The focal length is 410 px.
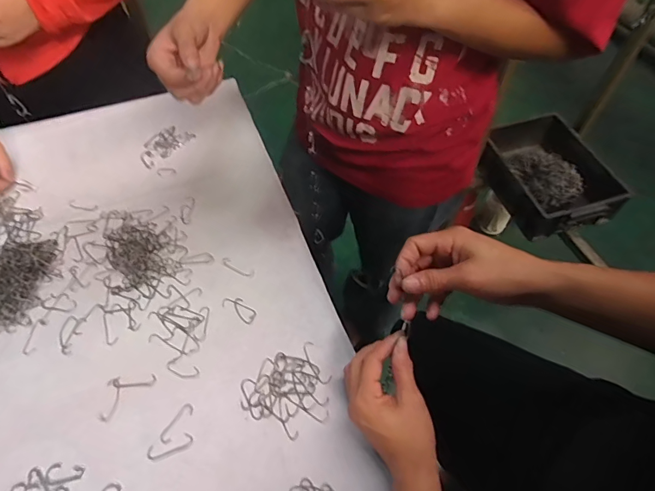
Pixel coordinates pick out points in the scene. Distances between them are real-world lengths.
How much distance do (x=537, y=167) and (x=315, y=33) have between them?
2.612ft

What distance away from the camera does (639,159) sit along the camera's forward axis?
5.809 feet

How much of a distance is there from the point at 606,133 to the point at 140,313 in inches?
81.07

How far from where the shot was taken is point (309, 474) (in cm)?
39.4

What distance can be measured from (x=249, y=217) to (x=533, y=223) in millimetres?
809

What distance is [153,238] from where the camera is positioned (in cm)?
54.8

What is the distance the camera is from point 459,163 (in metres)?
0.588

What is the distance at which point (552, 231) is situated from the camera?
1.059 metres

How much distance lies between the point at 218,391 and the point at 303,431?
99 millimetres

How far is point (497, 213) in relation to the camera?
1.437m

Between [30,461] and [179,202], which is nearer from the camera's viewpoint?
[30,461]

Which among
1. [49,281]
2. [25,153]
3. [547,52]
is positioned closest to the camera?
[547,52]

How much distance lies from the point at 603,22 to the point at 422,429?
1.424ft

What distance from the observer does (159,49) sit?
0.434 m

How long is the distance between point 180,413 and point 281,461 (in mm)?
115

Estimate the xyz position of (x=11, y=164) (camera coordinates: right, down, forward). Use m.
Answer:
(-0.458, -0.117, 0.598)

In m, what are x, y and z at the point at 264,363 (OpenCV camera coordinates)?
(-0.069, 0.130, 0.453)

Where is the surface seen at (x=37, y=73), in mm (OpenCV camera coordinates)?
(-473, -281, 672)

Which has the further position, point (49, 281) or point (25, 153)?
point (25, 153)

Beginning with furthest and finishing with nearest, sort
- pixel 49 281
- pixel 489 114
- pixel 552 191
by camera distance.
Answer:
pixel 552 191 → pixel 489 114 → pixel 49 281

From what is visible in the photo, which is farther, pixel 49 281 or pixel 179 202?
pixel 179 202

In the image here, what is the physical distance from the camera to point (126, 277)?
507mm

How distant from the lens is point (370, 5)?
0.358 meters
